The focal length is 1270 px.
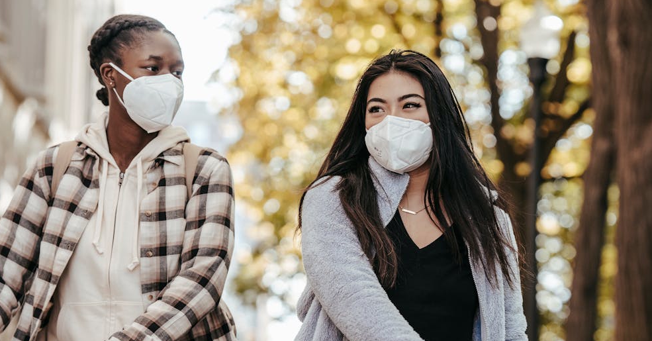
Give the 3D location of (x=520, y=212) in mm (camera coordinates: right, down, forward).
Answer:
(719, 154, 4700)

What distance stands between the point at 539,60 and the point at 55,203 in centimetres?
1067

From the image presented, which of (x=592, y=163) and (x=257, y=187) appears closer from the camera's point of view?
(x=592, y=163)

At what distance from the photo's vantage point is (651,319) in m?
11.4

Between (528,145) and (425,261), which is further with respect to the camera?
(528,145)

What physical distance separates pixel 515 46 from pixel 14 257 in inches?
706

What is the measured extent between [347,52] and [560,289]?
33.1ft

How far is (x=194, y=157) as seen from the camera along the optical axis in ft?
15.0

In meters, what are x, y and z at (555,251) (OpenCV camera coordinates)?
(4.70, 1.66, 26.15)

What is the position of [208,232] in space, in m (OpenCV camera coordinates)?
(-0.41, 0.21, 4.36)

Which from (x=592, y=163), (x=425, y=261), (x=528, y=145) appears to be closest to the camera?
(x=425, y=261)

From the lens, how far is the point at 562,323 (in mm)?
25179

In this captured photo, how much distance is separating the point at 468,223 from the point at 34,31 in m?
15.3

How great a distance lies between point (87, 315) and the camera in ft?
14.1

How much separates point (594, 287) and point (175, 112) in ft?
34.0

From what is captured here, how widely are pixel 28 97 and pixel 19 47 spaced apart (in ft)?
3.82

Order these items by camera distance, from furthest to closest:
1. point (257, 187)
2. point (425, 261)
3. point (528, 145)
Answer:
point (257, 187) → point (528, 145) → point (425, 261)

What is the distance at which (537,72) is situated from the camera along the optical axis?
14.5 meters

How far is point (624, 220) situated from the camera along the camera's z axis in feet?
38.6

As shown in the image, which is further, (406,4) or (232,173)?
(406,4)

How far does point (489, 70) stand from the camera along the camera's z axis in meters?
18.1

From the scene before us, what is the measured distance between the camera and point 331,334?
4.04m

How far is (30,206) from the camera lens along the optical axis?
14.8 feet
